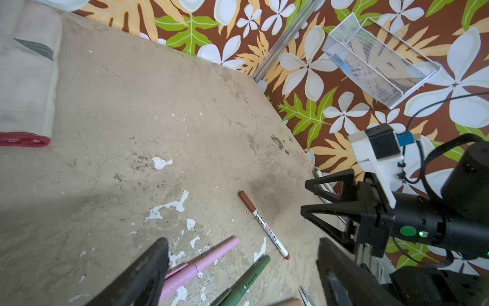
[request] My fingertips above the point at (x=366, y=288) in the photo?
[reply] yes
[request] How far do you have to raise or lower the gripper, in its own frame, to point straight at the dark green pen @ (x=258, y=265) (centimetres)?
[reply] 18.2 cm down
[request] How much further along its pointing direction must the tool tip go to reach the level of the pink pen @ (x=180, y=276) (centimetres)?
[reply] roughly 5.1 cm
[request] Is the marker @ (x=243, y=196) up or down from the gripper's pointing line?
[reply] down
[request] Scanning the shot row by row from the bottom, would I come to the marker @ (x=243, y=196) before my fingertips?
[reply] no
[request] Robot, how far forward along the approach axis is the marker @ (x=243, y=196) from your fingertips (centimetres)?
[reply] roughly 19.1 cm
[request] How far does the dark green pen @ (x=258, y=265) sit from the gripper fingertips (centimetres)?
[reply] roughly 21.1 cm
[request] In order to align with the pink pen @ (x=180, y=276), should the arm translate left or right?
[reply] left
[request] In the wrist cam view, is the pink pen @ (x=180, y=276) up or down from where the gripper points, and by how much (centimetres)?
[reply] 11.9 cm down
